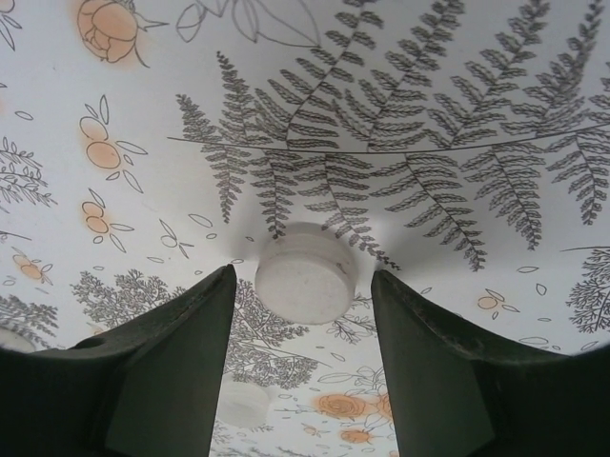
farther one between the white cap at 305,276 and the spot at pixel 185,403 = white cap at 305,276
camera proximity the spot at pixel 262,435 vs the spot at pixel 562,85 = spot at pixel 562,85
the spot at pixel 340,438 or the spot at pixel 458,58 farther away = spot at pixel 340,438
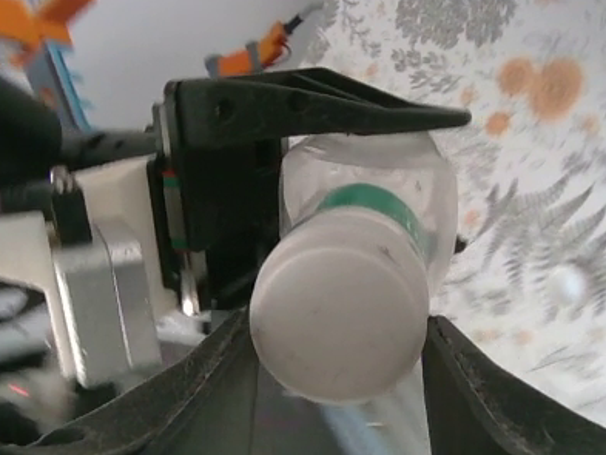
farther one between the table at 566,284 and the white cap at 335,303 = table
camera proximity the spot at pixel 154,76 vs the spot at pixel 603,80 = spot at pixel 603,80
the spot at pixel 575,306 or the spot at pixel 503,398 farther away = spot at pixel 575,306
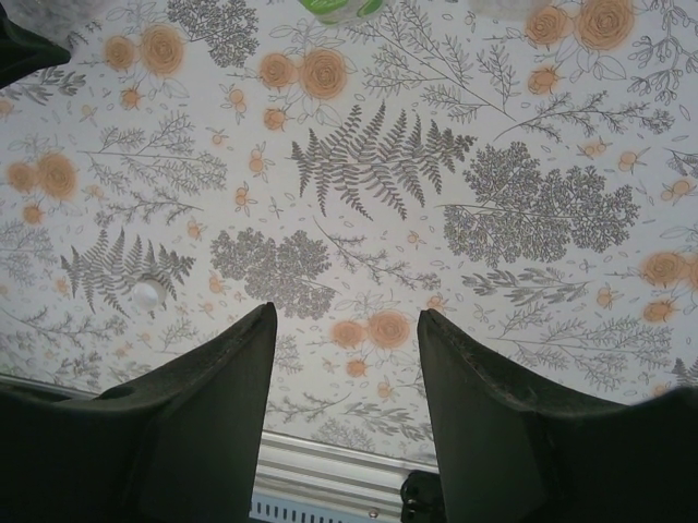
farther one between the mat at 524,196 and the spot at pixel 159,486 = mat at 524,196
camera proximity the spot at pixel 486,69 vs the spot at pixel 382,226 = spot at pixel 486,69
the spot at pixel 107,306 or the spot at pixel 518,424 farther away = spot at pixel 107,306
